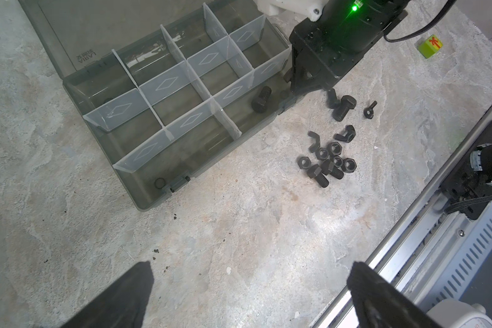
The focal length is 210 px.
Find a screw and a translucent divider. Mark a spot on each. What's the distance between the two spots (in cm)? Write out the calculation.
Screw: pixel (348, 101), depth ≈ 35.6 cm
Translucent divider: pixel (247, 35), depth ≈ 34.2 cm
Difference in the image plane ≈ 19.6 cm
Depth difference = 35.6 - 34.2 = 1.4 cm
Total distance = sqrt(difference in the image plane^2 + depth difference^2) = sqrt(19.6^2 + 1.4^2) = 19.6 cm
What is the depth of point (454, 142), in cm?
39.1
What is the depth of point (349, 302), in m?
0.30
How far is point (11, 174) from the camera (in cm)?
28.4
